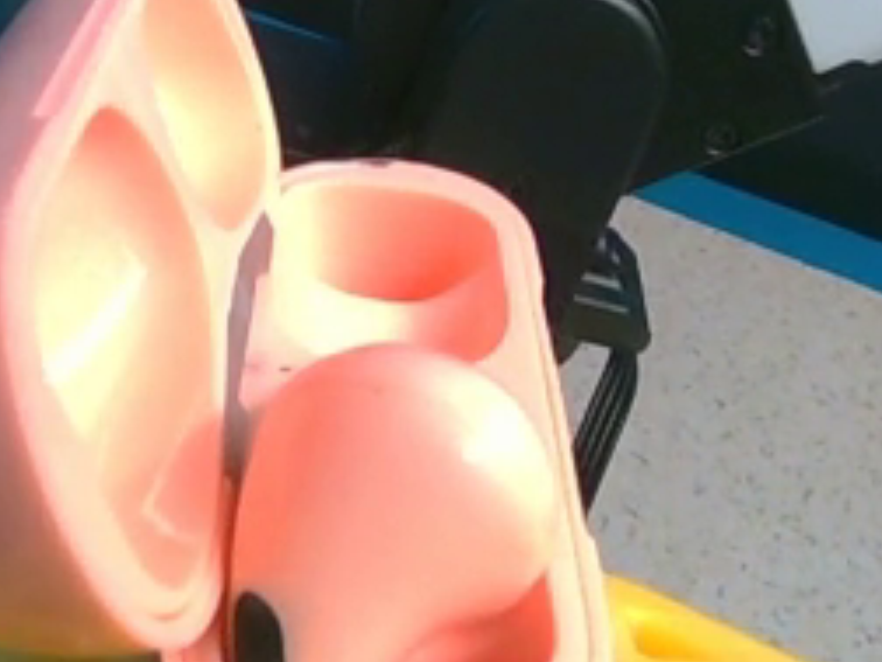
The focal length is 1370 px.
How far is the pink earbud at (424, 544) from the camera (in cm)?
7.0
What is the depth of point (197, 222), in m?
0.08
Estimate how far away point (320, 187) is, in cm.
9.9
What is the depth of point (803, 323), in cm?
62.5
